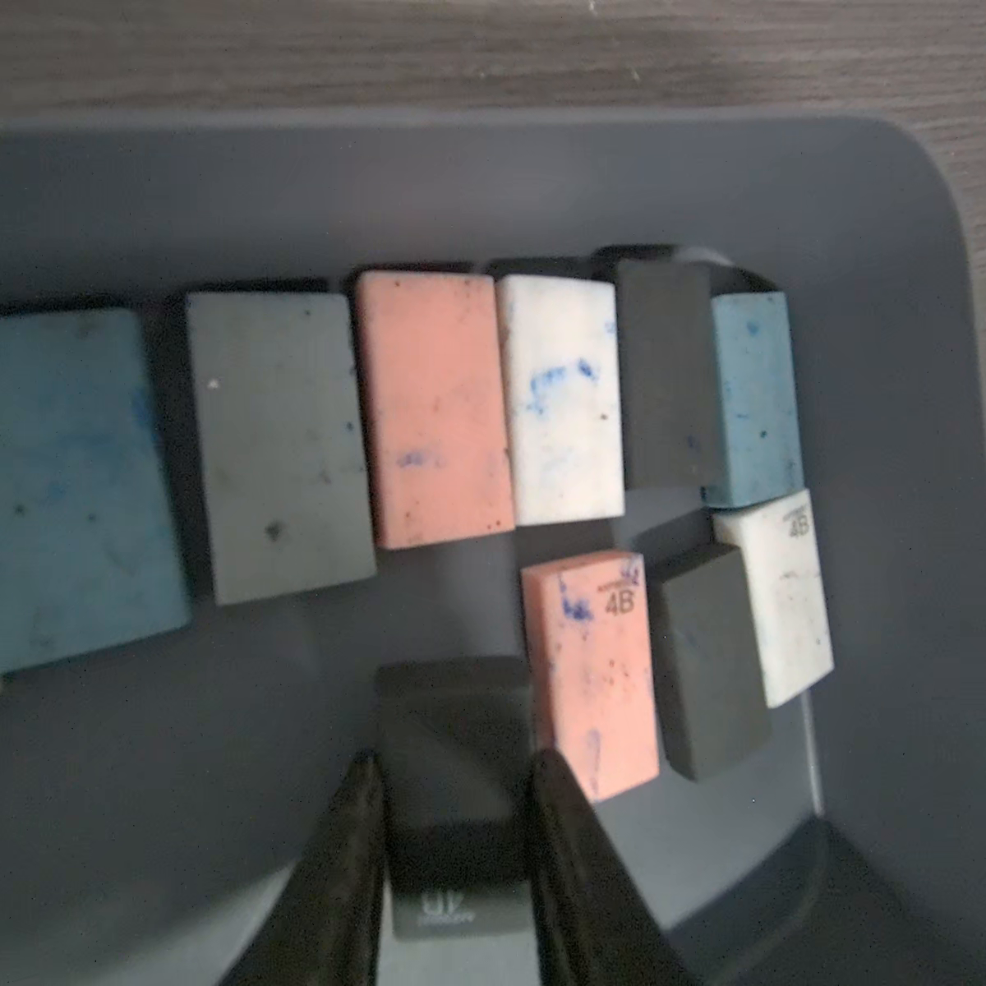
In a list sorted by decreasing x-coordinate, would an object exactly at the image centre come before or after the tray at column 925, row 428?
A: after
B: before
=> A
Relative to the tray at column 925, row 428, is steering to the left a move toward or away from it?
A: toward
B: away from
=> B
